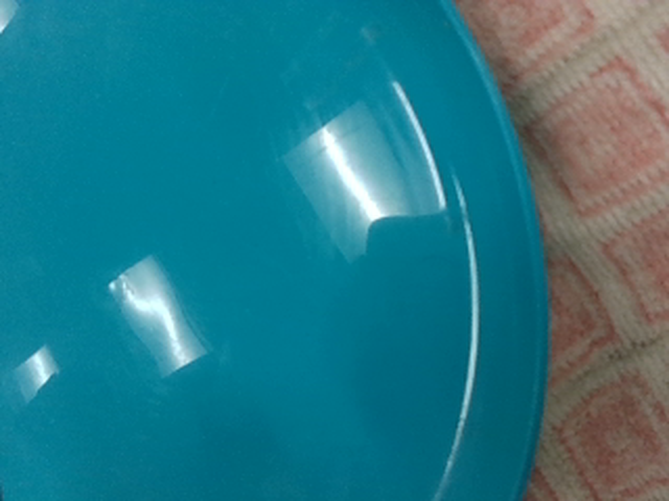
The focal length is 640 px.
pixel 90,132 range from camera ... 0.131 meters.
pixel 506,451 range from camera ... 0.097 meters.
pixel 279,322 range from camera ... 0.117 meters.
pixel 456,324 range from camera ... 0.102 meters.
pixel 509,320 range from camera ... 0.095 meters.
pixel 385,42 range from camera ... 0.102 meters.
